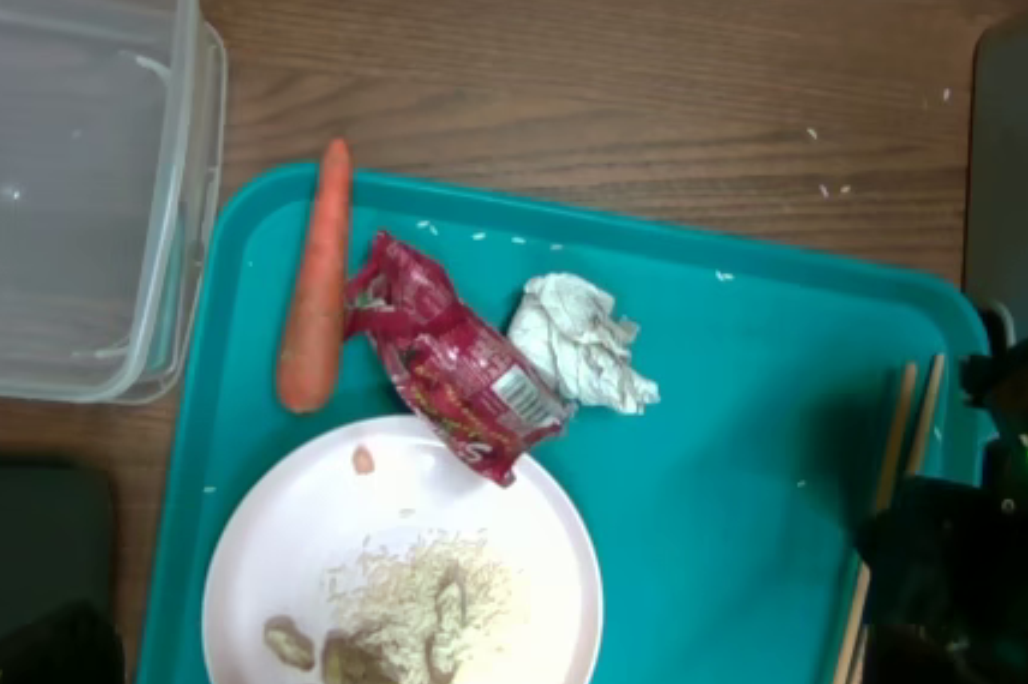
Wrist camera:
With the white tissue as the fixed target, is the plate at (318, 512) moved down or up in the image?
Up
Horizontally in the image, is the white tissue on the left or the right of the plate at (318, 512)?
Right
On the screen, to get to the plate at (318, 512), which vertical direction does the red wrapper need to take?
Down
